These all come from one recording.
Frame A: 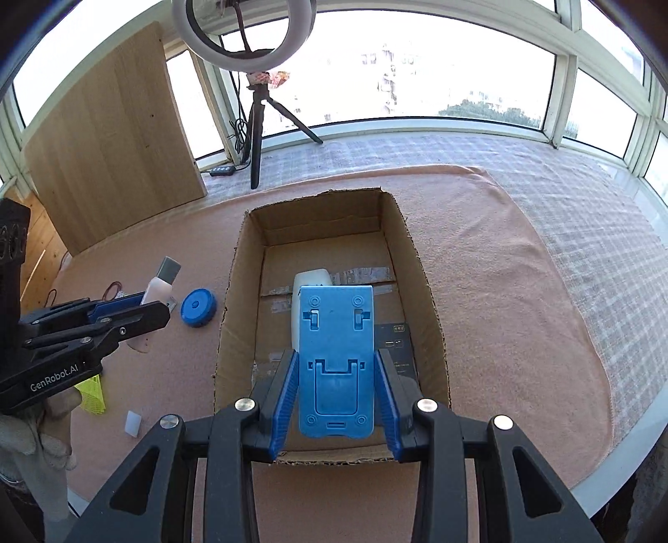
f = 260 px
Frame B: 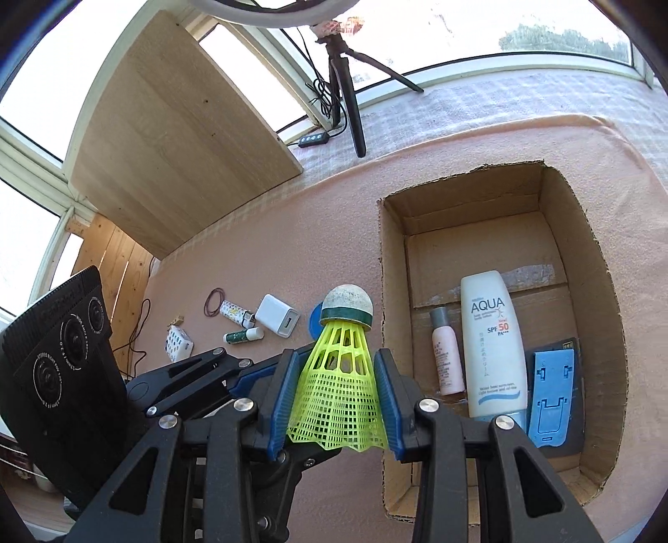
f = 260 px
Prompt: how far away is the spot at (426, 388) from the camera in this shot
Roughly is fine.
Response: 20 centimetres

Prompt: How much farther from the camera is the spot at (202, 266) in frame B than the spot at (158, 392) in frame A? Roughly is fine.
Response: 24 centimetres

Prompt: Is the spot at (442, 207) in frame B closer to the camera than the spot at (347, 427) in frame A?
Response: nope

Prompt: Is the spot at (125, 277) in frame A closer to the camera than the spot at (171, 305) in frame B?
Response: yep

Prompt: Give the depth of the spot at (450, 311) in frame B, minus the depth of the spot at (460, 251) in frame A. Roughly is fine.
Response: -8 centimetres

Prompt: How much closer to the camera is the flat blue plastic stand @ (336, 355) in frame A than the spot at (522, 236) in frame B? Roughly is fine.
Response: 7 centimetres

